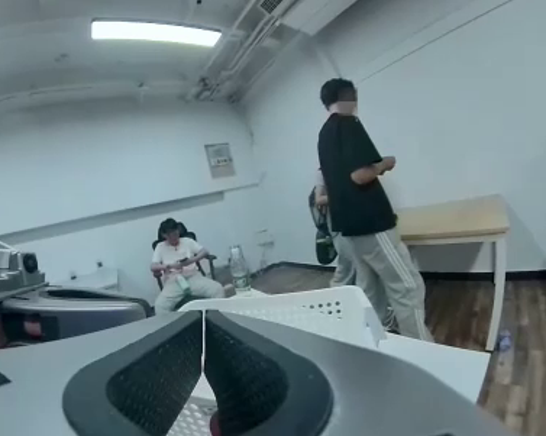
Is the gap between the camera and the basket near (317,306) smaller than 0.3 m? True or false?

false

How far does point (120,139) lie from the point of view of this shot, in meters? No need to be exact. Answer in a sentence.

The depth is 2.3 m.

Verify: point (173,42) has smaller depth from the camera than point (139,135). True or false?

true

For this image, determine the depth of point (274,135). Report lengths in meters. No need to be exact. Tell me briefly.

Depth: 3.3 m.

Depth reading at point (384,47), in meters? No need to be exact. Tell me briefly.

1.9 m from the camera.

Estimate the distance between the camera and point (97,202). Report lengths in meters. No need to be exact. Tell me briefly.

Estimated at 2.1 m.

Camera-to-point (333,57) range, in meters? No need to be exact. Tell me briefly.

About 2.3 m from the camera.

